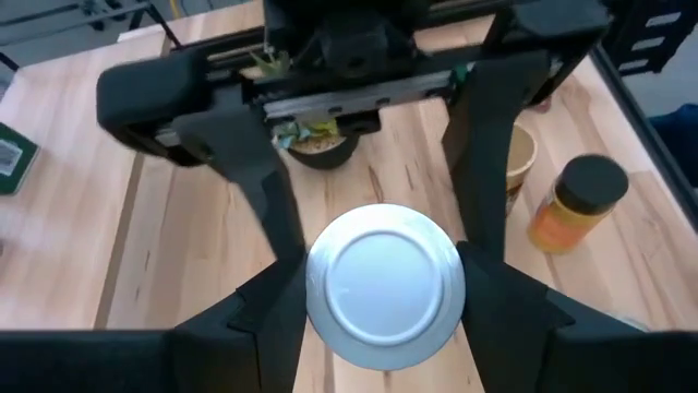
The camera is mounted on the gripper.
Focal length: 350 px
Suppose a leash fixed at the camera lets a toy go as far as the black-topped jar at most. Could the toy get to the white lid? yes
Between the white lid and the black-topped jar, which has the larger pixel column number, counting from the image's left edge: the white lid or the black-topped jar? the black-topped jar
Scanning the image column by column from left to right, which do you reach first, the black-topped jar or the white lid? the white lid
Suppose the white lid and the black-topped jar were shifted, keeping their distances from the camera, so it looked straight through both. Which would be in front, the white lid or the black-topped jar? the white lid
